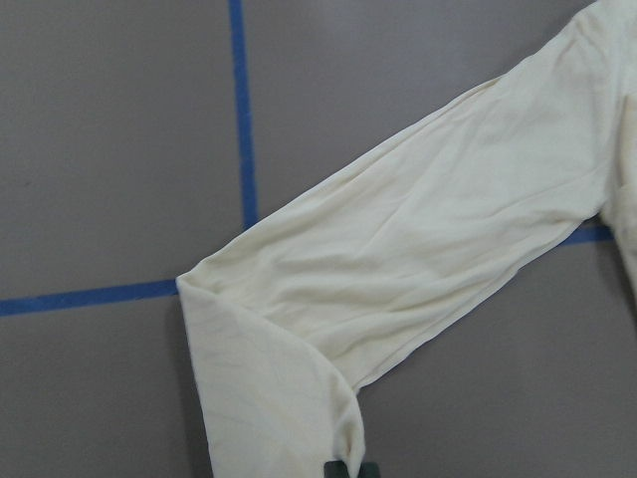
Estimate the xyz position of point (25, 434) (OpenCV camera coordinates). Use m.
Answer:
(-0.164, 0.108, 0.257)

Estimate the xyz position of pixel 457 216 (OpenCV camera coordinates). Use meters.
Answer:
(0.091, -0.017, 0.304)

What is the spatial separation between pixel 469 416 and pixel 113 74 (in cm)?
33.0

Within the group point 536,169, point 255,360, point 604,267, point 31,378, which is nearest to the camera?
point 255,360

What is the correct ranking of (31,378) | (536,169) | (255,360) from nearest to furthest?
(255,360), (31,378), (536,169)

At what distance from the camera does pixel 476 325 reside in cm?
28.7

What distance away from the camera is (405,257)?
11.57 inches

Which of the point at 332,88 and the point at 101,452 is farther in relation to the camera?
the point at 332,88

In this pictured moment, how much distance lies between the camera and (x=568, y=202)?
31.6 cm

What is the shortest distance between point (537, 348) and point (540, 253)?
0.06m

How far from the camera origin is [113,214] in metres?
0.30

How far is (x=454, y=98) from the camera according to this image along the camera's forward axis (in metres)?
0.34

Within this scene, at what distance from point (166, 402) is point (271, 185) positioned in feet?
0.49

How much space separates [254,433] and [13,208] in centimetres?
21.3

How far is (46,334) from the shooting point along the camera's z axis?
27.5cm

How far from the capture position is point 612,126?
338mm

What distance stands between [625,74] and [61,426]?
1.499 feet

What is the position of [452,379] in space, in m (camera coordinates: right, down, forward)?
(0.079, 0.082, 0.276)

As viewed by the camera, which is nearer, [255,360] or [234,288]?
[255,360]

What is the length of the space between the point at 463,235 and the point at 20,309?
27.8 centimetres

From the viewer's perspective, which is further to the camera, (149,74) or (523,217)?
(149,74)

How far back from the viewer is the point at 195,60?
0.34 m

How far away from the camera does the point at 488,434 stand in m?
0.27
